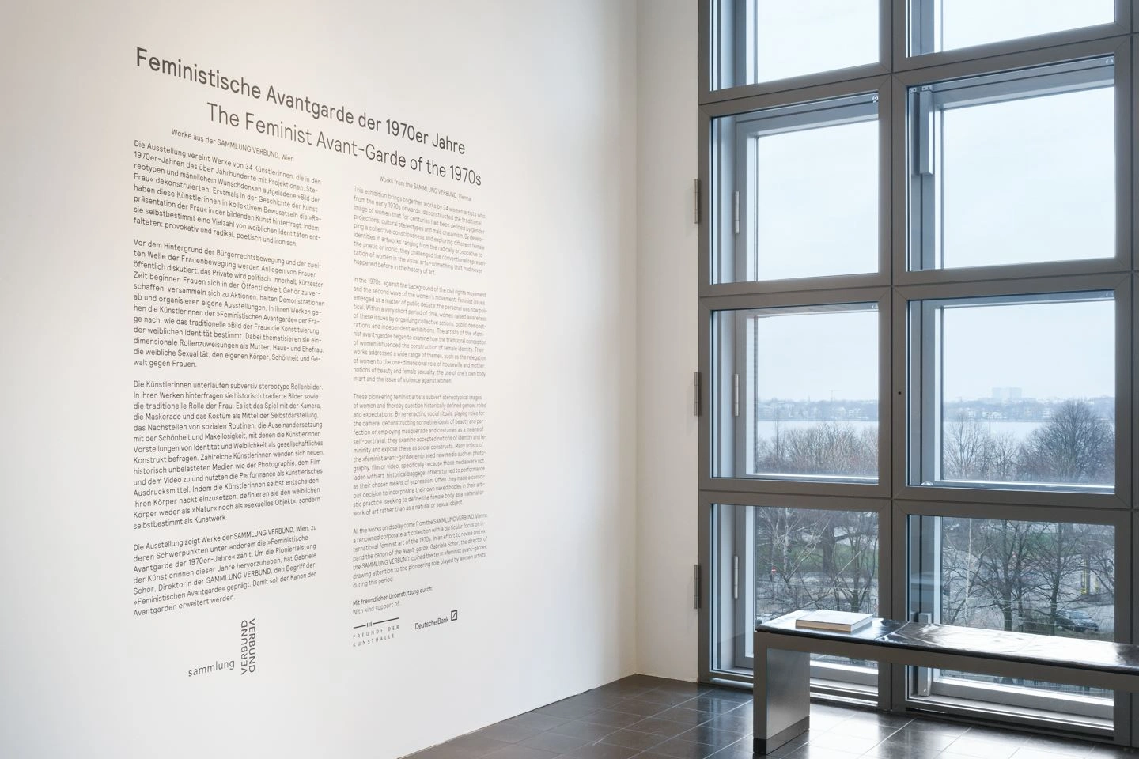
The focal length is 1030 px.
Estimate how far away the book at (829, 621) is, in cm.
422.7
